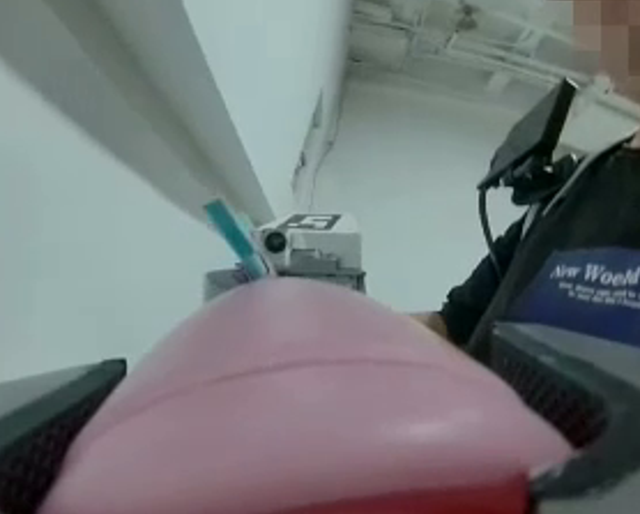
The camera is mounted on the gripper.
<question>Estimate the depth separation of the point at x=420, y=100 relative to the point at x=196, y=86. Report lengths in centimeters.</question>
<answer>197cm.</answer>
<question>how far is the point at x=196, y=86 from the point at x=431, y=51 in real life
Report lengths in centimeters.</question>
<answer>220cm.</answer>
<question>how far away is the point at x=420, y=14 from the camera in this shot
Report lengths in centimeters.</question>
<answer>175cm.</answer>
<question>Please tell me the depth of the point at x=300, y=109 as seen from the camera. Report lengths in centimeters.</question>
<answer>121cm.</answer>
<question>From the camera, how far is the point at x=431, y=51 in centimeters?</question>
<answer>209cm.</answer>
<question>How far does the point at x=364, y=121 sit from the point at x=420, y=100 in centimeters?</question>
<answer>49cm.</answer>
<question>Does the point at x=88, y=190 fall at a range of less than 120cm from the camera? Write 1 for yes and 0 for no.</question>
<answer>1</answer>
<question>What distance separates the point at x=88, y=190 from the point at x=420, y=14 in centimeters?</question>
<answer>212cm.</answer>
